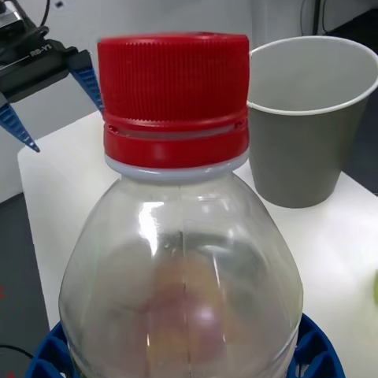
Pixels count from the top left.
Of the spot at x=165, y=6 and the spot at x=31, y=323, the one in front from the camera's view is the spot at x=31, y=323.
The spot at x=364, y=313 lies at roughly 0.429 m from the camera.
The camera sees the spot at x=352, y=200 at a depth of 0.554 m.
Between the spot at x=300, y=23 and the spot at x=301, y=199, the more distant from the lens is the spot at x=300, y=23.
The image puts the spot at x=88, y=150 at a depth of 0.821 m.
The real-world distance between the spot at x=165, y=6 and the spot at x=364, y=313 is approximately 1.744 m.
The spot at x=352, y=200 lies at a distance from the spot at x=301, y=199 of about 0.094 m.
